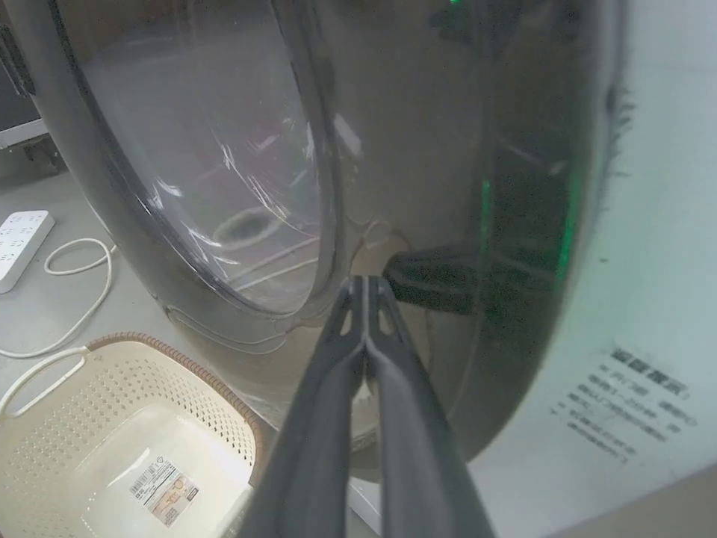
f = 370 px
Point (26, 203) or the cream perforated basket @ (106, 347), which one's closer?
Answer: cream perforated basket @ (106, 347)
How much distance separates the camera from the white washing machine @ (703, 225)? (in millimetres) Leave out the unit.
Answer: 79
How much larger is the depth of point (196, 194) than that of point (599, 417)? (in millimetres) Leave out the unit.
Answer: 216
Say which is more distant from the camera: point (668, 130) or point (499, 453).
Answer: point (499, 453)
